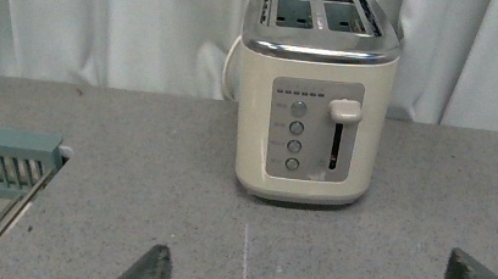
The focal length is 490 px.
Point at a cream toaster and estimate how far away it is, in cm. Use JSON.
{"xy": [319, 46], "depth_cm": 43.2}
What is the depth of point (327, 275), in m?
0.450
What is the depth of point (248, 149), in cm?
50.0
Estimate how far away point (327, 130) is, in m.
0.467
